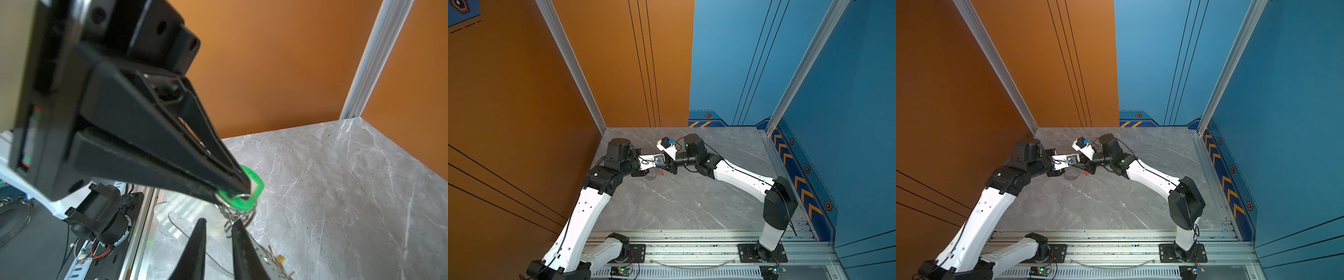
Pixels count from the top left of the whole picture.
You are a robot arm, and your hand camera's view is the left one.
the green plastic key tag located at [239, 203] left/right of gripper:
right
